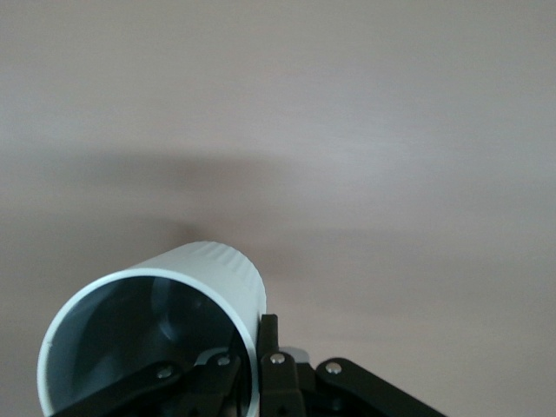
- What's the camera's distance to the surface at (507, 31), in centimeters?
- 28.4 centimeters
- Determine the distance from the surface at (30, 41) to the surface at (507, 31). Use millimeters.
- 402 millimeters
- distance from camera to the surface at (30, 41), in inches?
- 10.9 inches
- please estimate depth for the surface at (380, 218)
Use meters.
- 0.308 meters
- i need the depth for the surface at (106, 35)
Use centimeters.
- 27.8 centimeters
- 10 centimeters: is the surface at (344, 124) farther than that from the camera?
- yes
